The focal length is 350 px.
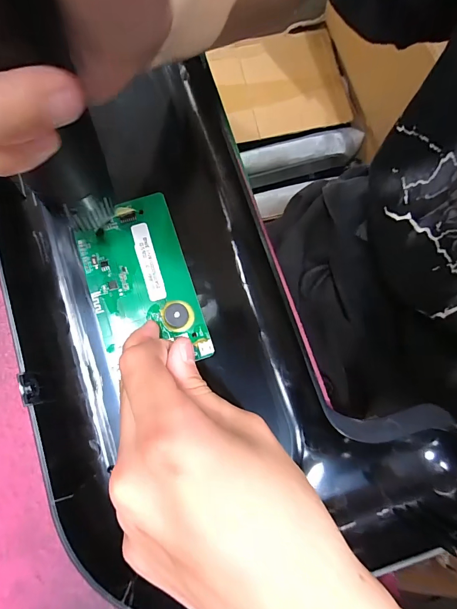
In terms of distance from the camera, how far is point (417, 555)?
16.3 centimetres

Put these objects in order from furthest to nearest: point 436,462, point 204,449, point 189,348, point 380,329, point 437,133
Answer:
point 380,329, point 437,133, point 436,462, point 189,348, point 204,449

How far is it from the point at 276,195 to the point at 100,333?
753 millimetres

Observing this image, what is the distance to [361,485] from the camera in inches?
7.98

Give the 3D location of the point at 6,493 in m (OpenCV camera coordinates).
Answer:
(-0.124, 0.105, 0.176)

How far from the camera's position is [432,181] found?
316mm

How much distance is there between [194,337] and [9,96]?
0.143 m

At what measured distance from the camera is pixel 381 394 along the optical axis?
1.247 feet

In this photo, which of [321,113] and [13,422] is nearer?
[13,422]

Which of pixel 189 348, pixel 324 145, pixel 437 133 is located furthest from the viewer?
pixel 324 145

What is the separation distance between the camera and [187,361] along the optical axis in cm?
16.6

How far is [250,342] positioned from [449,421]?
4.94 inches

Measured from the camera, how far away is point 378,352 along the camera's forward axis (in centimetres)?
40.0

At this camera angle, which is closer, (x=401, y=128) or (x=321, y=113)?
(x=401, y=128)

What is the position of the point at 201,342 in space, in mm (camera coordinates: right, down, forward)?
(-18, 23, 200)

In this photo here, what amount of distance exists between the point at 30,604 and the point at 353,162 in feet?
3.316

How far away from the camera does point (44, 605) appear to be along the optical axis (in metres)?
0.168

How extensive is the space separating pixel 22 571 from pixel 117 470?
117 millimetres

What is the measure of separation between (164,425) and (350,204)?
15.58 inches

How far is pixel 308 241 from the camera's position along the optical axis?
0.432 meters

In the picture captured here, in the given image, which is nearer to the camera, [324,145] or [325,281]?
[325,281]

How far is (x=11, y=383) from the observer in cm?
19.0

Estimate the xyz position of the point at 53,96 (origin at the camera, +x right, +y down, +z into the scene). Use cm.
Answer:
(-4.7, -5.5, 9.1)
